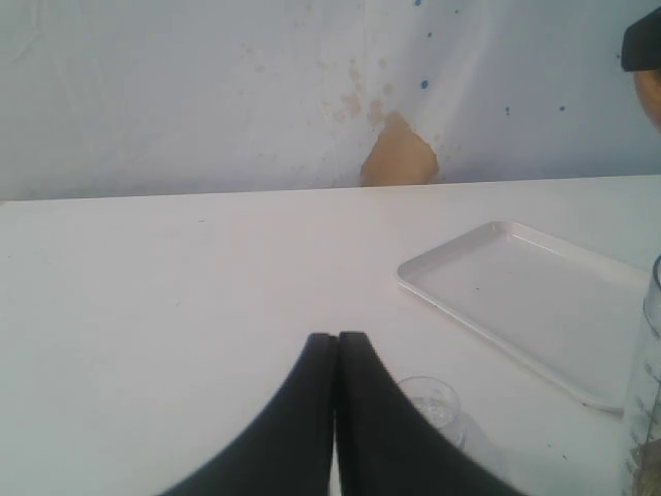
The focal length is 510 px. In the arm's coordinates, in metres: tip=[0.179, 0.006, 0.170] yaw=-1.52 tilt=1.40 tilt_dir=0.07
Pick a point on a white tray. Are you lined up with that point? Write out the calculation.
White tray: pixel (537, 311)
Where the gripper would land, going straight down: below the image
Offset right in the image ≈ 0.163 m
Offset up in the image ≈ 0.257 m
Image right, in the arm's axes = (cos(yaw), sin(yaw)) = (cos(-1.52), sin(-1.52)) = (0.051, -0.999)
Image up, in the arm's axes = (-sin(yaw), cos(yaw)) = (0.999, 0.051)
Move = offset right × image right + offset up × image up = 0.163 × (0.051, -0.999) + 0.257 × (0.999, 0.051) = (0.265, -0.150) m
New position = tip + move = (0.179, 0.006) + (0.265, -0.150) = (0.444, -0.144) m
Length of the move = √(0.265² + (-0.150)²) = 0.305 m
Lined up (within 0.02 m)? 0.305 ≥ 0.02, so no
